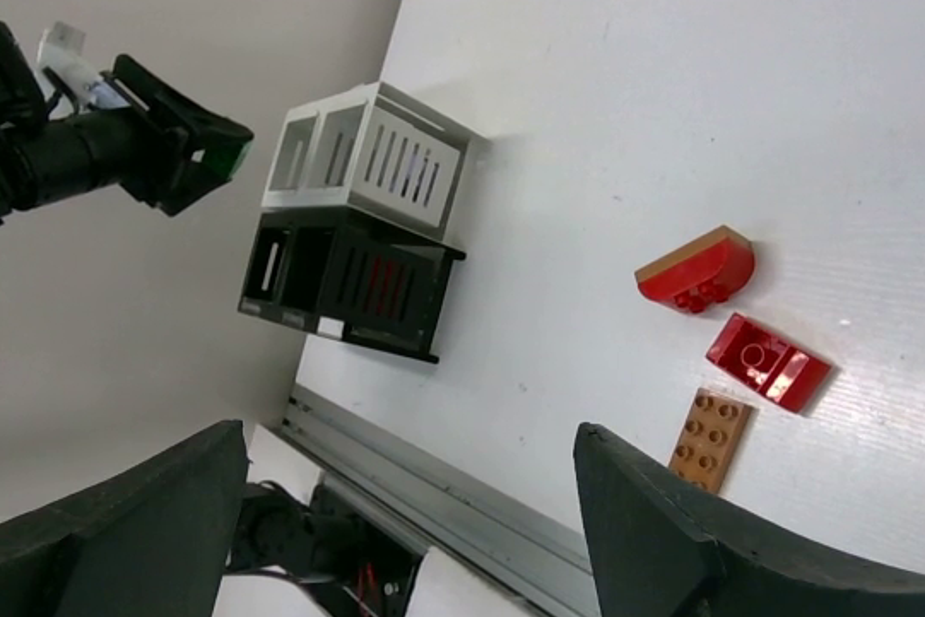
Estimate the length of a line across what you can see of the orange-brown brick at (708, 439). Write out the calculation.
Real size ≈ 3.2 cm
Edges: (682, 428), (735, 451)
Size in pixels = sqrt((735 - 682)^2 + (451 - 428)^2) = 58 px
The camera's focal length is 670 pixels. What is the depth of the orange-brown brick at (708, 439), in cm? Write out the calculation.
Distance = focal length * real size / size in pixels = 670 * 3.2 / 58 = 37.0 cm
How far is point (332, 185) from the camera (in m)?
0.63
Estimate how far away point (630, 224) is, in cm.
47.9
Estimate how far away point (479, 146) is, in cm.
63.1
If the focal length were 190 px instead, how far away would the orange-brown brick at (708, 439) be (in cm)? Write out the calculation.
Distance = focal length * real size / size in pixels = 190 * 3.2 / 58 = 10.5 cm
